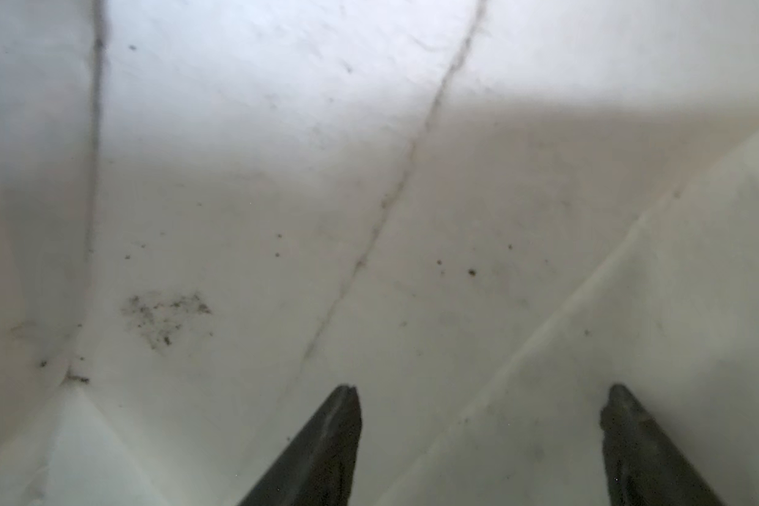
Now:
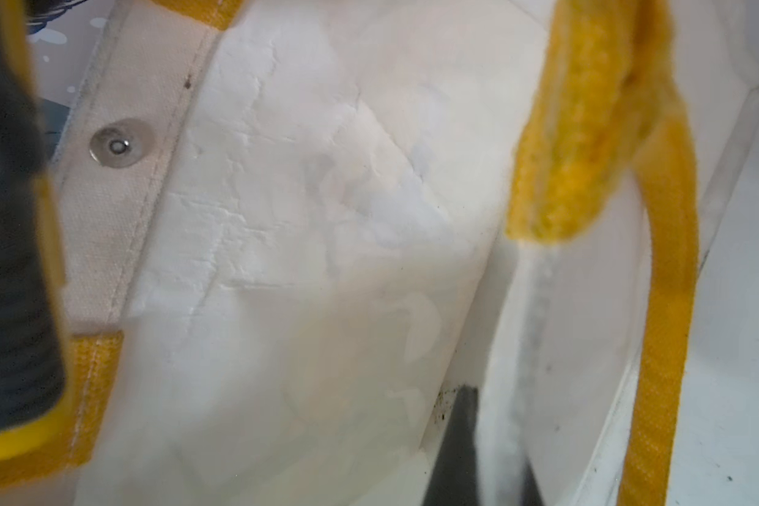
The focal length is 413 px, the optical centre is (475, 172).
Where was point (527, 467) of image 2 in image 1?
moved
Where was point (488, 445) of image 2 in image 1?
moved
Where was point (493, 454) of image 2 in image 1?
moved
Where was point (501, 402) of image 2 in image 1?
moved
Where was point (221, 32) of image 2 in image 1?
out of view
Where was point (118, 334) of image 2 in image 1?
out of view
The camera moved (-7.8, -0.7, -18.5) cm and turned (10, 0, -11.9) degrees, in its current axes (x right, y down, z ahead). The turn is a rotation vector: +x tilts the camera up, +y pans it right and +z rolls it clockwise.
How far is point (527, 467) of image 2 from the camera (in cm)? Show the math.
Same point in image 1: it moved, so can't triangulate
Estimated depth ≈ 6.8 cm
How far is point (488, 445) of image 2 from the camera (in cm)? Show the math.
Same point in image 1: it moved, so can't triangulate
Estimated depth ≈ 7.3 cm
